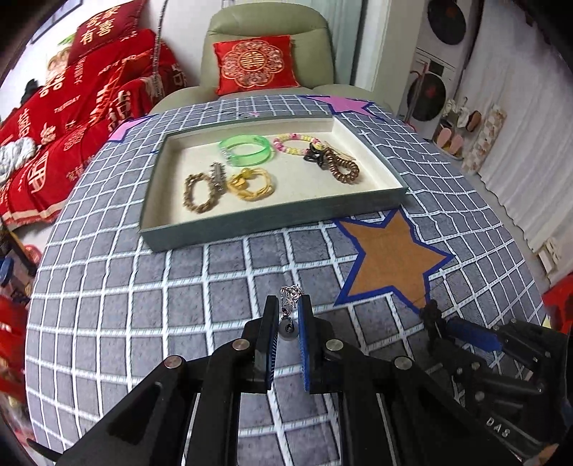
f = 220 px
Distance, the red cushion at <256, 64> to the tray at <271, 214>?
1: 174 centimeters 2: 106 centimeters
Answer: 2
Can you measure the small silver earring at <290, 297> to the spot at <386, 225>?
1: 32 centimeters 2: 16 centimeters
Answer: 2
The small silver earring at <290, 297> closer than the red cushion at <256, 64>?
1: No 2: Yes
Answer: 2
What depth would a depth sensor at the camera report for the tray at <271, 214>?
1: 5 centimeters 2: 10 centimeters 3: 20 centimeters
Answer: 3
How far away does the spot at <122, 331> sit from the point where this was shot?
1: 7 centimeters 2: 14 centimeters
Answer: 2
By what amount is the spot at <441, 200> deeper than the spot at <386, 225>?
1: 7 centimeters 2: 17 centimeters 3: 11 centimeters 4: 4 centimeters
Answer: 4
